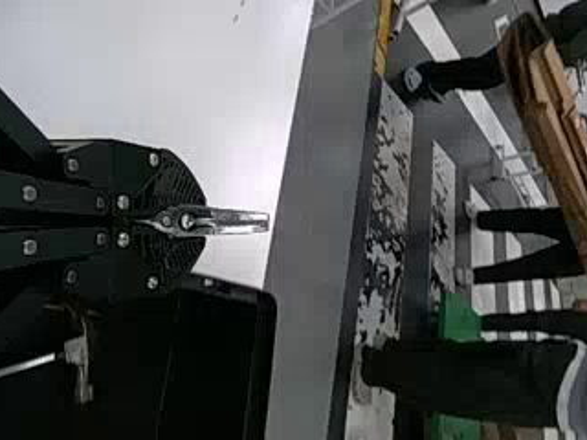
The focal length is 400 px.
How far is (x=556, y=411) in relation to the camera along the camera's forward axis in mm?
1239

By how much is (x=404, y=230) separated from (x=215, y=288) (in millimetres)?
2210

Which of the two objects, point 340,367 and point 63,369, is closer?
point 63,369

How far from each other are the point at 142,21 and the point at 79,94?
0.133 metres

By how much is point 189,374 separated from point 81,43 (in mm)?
357

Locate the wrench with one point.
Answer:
(230,220)

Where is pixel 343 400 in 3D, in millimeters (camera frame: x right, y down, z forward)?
(224, 793, 1732)

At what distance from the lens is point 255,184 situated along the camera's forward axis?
1.861 ft

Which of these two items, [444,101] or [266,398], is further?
[444,101]

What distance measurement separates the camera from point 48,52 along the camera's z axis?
40.3 cm

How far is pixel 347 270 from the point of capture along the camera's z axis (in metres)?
1.921

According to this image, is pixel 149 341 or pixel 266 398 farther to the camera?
pixel 149 341

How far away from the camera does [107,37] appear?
449 millimetres

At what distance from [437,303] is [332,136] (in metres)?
1.343

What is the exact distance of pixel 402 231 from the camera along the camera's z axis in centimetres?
238.7

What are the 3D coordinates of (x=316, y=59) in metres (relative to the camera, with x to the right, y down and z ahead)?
(0.121, -0.821, 2.026)

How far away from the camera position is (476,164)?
3619mm

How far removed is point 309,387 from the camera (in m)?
1.598
